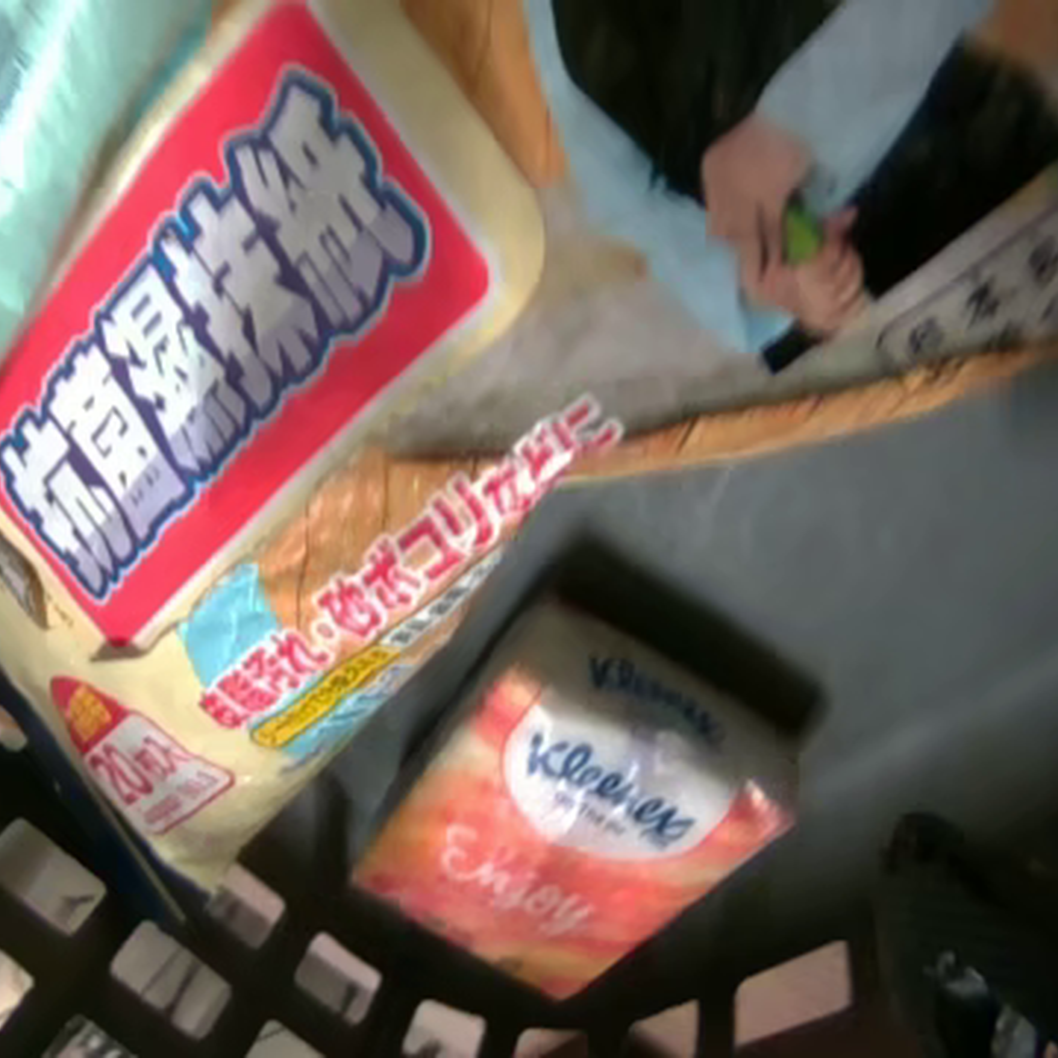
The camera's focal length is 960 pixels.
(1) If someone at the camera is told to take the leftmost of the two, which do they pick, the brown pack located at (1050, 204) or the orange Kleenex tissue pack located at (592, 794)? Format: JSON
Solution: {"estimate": "the orange Kleenex tissue pack"}
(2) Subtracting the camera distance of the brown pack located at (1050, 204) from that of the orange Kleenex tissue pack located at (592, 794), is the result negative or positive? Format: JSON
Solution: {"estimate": "positive"}
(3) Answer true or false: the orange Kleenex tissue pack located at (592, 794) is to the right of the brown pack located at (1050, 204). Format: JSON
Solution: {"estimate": "false"}
